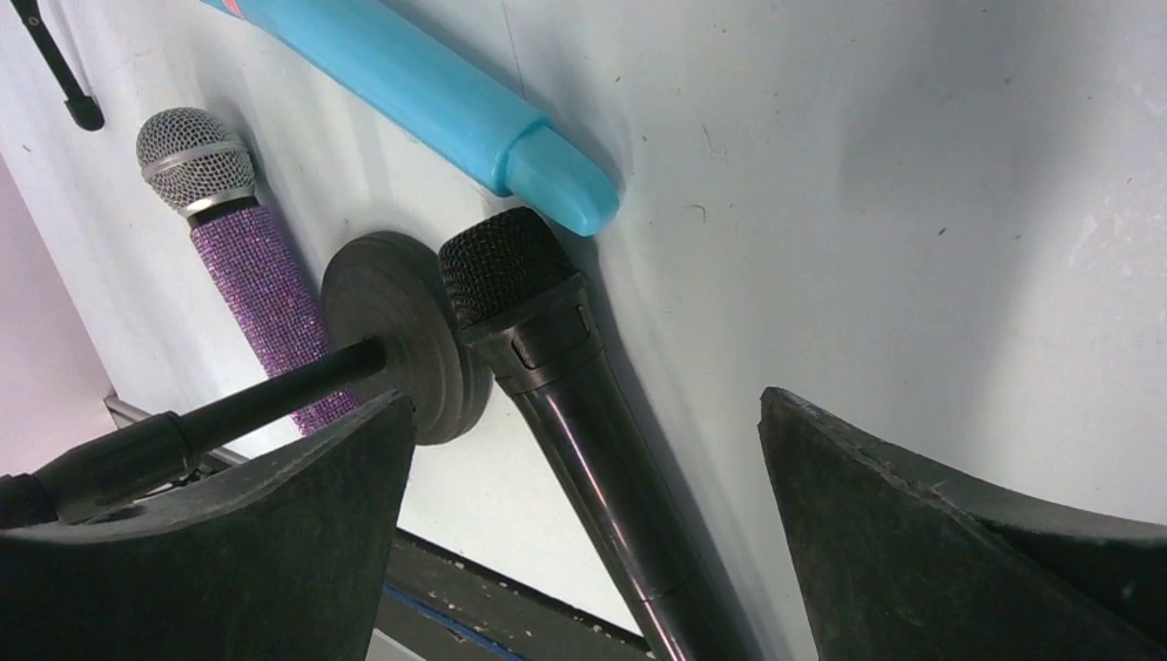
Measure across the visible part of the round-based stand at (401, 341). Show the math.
Real span ≈ 10.8 cm
Opposite edges: (355, 239), (447, 441)
Span in pixels = sqrt((447 - 355)^2 + (441 - 239)^2) = 222 px
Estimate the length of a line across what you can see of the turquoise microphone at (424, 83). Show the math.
Real span ≈ 3.0 cm
Opposite edges: (398, 123), (447, 49)
Span in pixels = sqrt((447 - 398)^2 + (123 - 49)^2) = 89 px
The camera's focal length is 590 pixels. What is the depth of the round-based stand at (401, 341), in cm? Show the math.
Distance from the camera = focal length * real span / span in pixels = 590 * 10.8 / 222 = 28.7 cm
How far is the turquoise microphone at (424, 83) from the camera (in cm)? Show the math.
Distance from the camera = focal length * real span / span in pixels = 590 * 3.0 / 89 = 19.9 cm
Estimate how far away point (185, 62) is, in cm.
32.8
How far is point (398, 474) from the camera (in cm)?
13.6
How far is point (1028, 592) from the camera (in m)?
0.059
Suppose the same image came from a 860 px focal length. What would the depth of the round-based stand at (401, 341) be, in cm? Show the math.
Distance from the camera = focal length * real span / span in pixels = 860 * 10.8 / 222 = 41.8 cm
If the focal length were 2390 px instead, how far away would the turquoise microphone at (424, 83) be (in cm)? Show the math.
Distance from the camera = focal length * real span / span in pixels = 2390 * 3.0 / 89 = 80.6 cm
